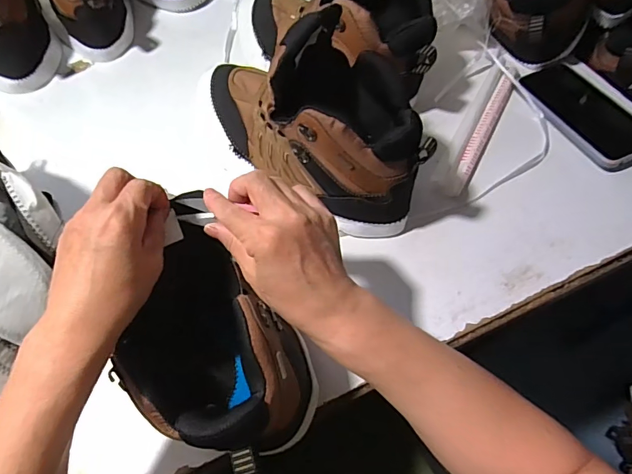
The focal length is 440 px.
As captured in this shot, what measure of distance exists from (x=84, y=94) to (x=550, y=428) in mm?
665

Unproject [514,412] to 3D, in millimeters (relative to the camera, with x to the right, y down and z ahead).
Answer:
(133, 119, 314)

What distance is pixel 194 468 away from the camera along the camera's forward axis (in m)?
0.369

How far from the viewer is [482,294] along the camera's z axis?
0.461 metres

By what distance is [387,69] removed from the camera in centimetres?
41.5

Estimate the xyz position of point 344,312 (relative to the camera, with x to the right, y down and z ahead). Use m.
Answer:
(0.018, 0.051, 0.304)

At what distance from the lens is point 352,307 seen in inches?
12.14

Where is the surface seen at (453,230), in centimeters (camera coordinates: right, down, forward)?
(14.4, -0.6, 49.1)

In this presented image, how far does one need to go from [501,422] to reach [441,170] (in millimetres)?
283

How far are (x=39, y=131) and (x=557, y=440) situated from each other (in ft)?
2.216

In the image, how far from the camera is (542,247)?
492 millimetres

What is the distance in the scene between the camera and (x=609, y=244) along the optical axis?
0.491 m

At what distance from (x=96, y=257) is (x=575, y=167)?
516mm

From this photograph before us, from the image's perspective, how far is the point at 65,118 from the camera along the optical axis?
0.599m

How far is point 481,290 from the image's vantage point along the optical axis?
0.463 meters

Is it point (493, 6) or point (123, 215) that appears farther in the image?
point (493, 6)

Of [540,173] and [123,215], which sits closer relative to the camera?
[123,215]

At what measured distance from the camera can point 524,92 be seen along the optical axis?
584 mm

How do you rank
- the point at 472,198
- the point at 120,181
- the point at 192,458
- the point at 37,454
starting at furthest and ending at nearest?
1. the point at 472,198
2. the point at 192,458
3. the point at 120,181
4. the point at 37,454

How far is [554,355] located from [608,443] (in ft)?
0.692

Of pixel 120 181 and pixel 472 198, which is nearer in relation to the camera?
pixel 120 181

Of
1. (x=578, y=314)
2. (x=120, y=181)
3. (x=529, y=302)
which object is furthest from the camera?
(x=578, y=314)

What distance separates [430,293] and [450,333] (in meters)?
0.044
